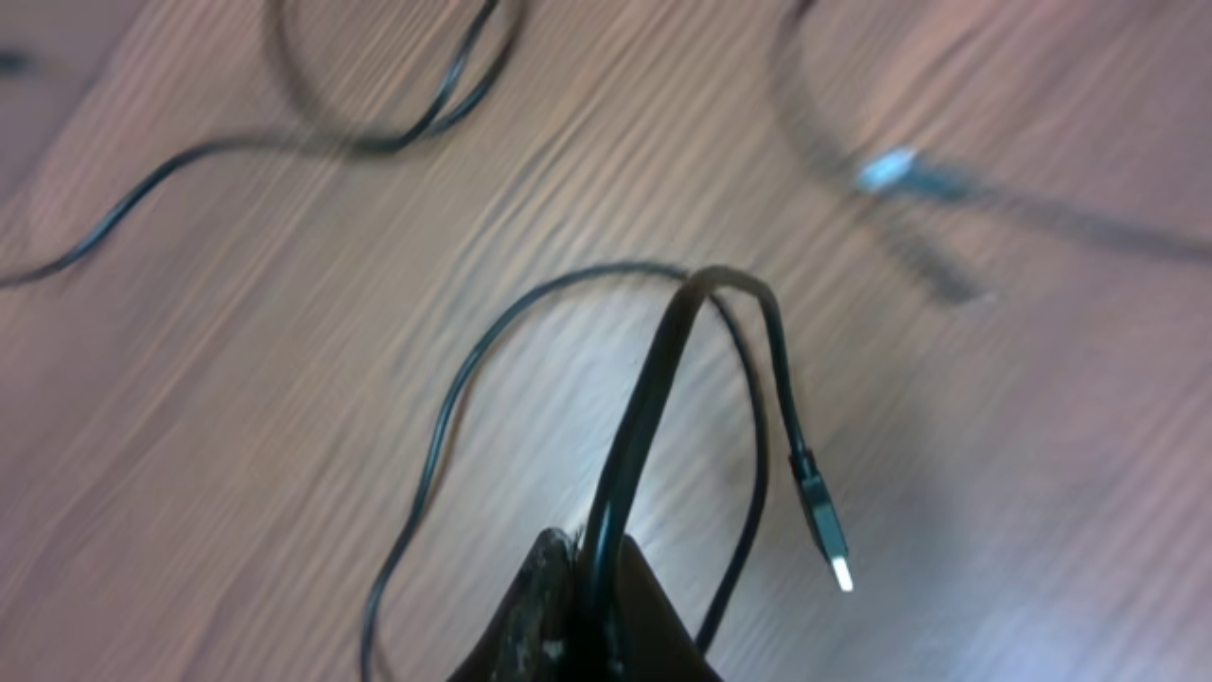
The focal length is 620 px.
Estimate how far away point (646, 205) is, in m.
0.295
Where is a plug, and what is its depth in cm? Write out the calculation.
Position in the image: (809, 482)
Endpoints: (799, 455), (849, 592)
Apparent size = sqrt((849 - 799)**2 + (592 - 455)**2) = 146 px
Real size ~ 6.1 cm
Distance = focal length * real size / apparent size = 620 * 6.1 / 146 = 25.9 cm
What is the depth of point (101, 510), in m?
0.323
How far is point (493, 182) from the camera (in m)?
0.308
